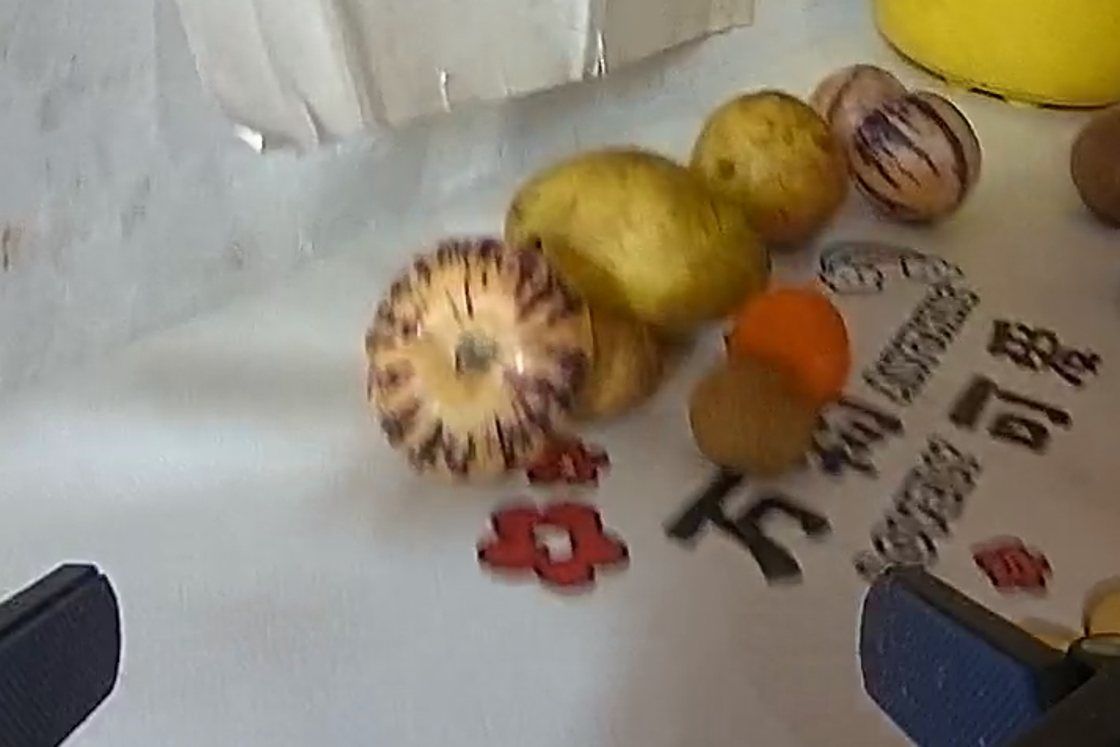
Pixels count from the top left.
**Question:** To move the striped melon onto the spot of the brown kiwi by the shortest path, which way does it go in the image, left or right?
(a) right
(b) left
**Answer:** (a) right

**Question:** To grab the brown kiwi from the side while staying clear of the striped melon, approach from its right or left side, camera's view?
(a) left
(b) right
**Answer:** (b) right

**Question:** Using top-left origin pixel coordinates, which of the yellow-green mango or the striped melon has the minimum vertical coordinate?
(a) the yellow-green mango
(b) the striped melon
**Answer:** (a) the yellow-green mango

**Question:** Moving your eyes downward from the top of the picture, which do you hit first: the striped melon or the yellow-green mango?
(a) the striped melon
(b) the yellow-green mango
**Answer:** (b) the yellow-green mango

